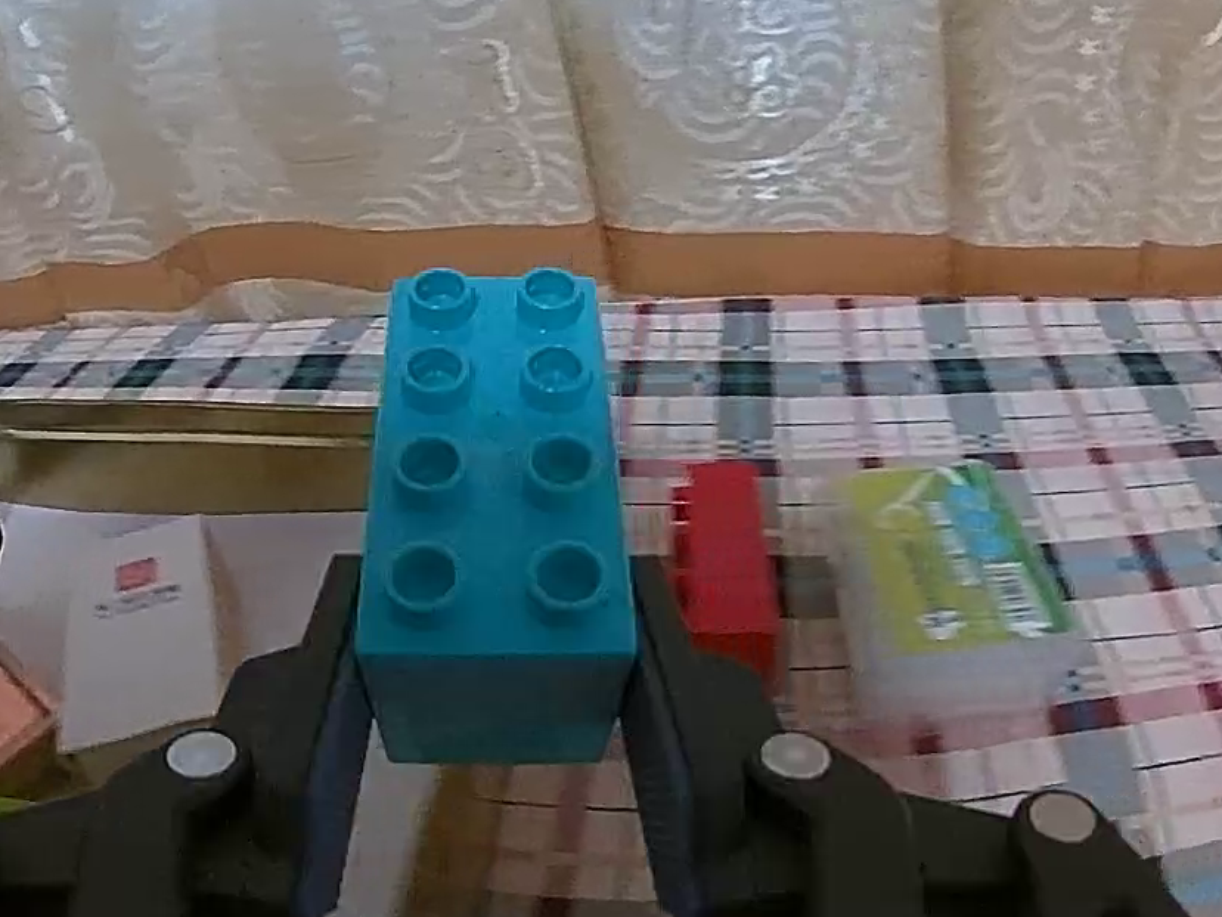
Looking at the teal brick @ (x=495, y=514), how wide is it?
30 mm
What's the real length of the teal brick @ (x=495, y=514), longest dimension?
70 mm
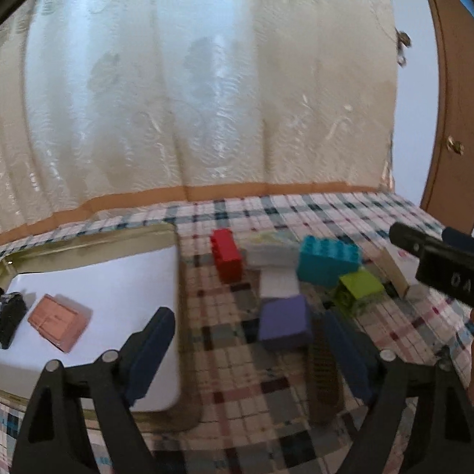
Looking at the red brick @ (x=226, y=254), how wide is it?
30 mm
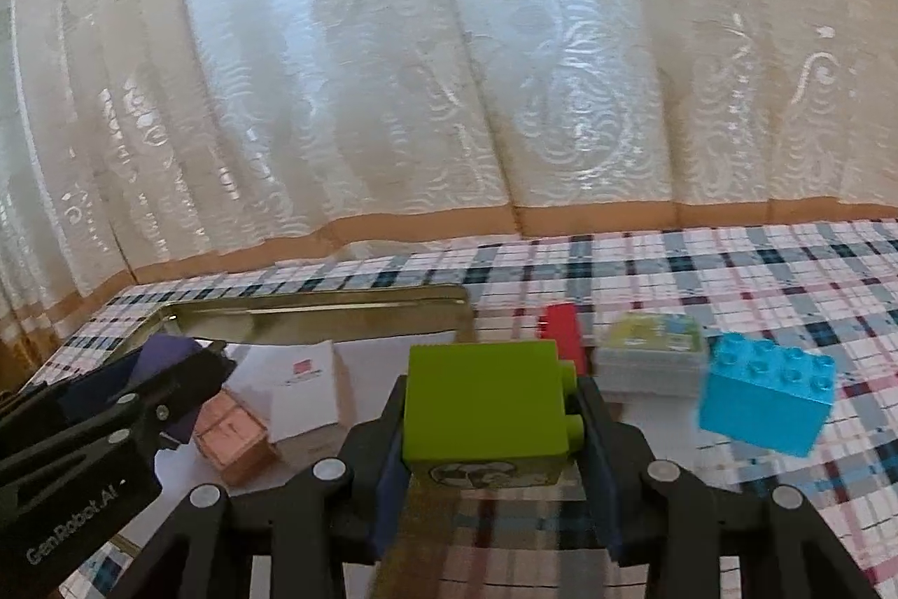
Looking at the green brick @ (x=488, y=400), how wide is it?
37 mm
